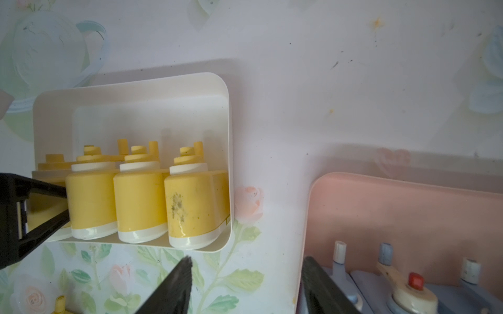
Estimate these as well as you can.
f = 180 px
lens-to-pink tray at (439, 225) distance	19 cm.
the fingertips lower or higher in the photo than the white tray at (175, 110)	Lower.
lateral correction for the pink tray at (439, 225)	Right.
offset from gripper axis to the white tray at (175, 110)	10 cm left and 4 cm up.
